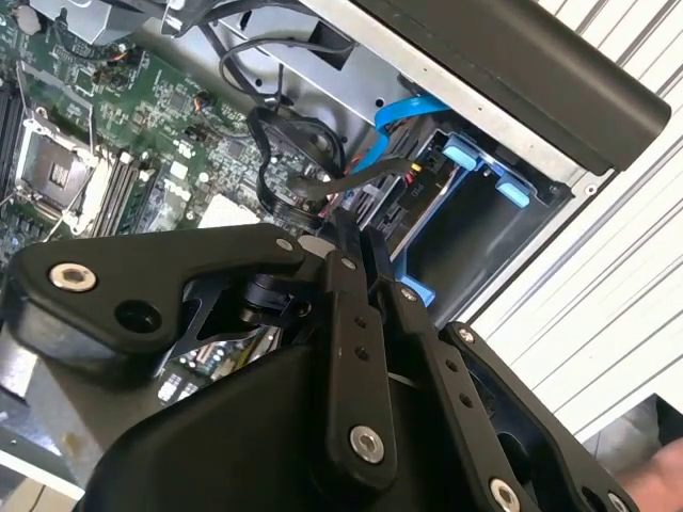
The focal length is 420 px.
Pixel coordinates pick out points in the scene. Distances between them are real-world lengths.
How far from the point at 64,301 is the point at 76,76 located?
37.1cm

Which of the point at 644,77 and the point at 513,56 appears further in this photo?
the point at 644,77

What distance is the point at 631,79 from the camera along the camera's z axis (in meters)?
0.170

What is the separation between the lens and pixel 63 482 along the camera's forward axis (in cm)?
33.8

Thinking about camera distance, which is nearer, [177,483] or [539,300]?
[177,483]

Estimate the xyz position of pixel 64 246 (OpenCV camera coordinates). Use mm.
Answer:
(-49, -1, 74)

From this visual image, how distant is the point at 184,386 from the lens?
0.460 m

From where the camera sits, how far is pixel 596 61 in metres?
0.167

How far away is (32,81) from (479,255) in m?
0.389

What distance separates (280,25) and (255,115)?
3.86 inches

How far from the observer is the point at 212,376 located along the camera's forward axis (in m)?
0.462

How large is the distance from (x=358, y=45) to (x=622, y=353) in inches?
14.74

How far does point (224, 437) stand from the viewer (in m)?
0.063

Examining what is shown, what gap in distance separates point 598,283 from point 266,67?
0.339 meters

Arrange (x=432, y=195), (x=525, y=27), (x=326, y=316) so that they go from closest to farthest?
1. (x=326, y=316)
2. (x=525, y=27)
3. (x=432, y=195)

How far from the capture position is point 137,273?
78 millimetres

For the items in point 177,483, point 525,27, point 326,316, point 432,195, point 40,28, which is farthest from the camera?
point 40,28

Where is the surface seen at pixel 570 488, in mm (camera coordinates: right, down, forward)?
(43, 44, 79)

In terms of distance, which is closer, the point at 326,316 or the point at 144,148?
the point at 326,316

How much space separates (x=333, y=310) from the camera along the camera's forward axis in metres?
0.093

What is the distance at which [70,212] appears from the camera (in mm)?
404

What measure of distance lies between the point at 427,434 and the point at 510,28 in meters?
0.156

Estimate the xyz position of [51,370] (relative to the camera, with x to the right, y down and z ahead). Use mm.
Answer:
(-45, 18, 65)
